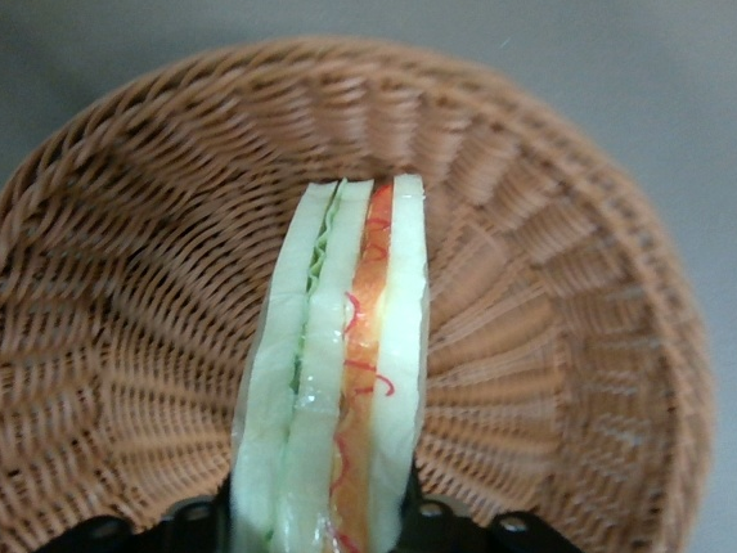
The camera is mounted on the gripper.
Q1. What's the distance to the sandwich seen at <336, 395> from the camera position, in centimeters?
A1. 14.1 centimeters.

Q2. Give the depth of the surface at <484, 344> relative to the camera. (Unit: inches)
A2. 8.9 inches.

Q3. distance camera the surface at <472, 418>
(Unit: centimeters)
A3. 22.9 centimeters.

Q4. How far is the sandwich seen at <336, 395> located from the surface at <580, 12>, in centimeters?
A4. 20.6 centimeters.

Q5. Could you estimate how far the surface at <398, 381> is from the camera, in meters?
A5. 0.144 meters.

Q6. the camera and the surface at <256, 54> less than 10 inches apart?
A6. Yes.

